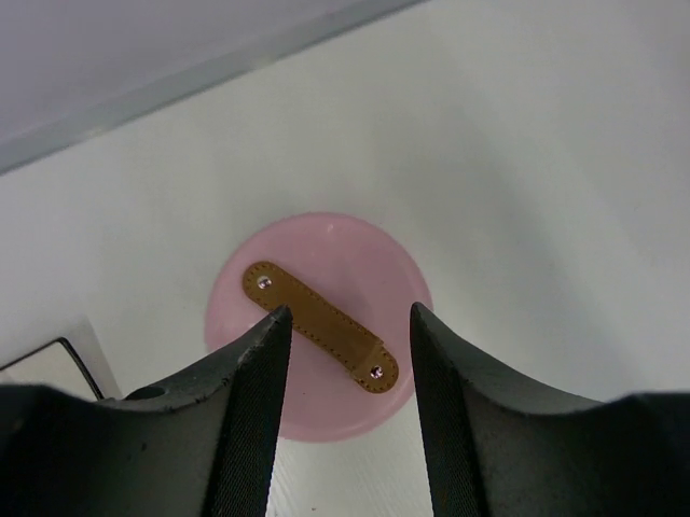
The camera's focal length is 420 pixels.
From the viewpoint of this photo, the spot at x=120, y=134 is 359 millimeters away.
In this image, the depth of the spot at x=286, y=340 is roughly 135 millimeters.
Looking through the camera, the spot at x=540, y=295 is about 367 millimeters away.
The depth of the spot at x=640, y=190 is 392 millimeters.
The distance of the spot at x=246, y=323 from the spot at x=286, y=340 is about 60 millimeters.
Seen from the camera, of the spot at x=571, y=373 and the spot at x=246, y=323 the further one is the spot at x=571, y=373.
